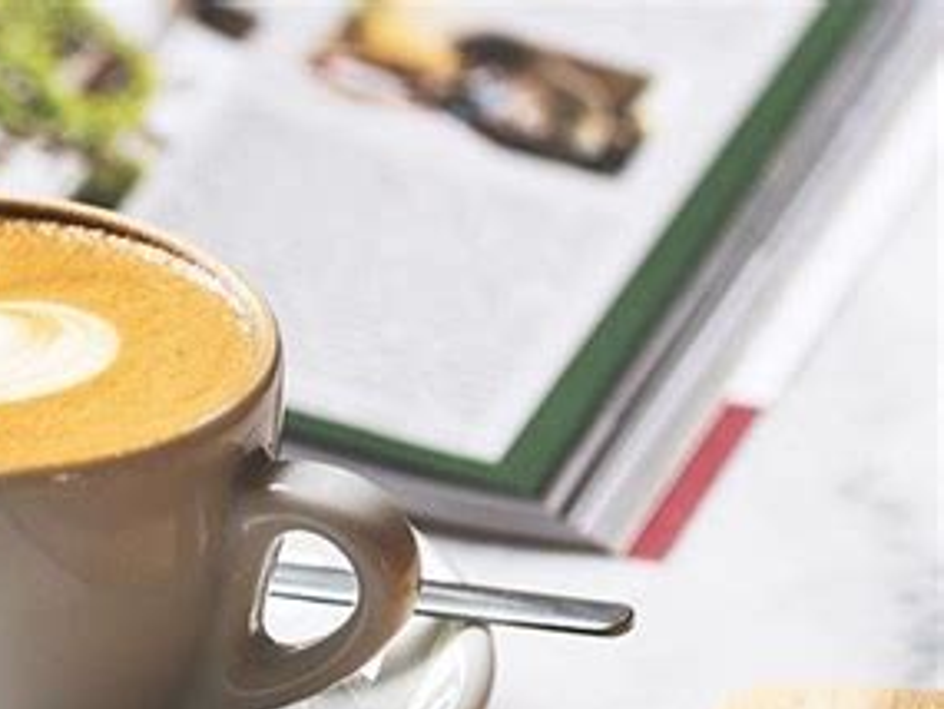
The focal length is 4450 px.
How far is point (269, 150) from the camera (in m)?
0.846
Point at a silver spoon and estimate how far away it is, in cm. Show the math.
Location: (465, 601)
Endpoints: (269, 581), (630, 621)
Size in the image = √((630 - 269)² + (621 - 581)²) = 363 px
Real size ≈ 5.5 cm
Depth = focal length · real size / size in the image = 4450 · 5.5 / 363 = 67.4 cm
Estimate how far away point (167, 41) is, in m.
0.867
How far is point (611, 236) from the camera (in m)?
0.827
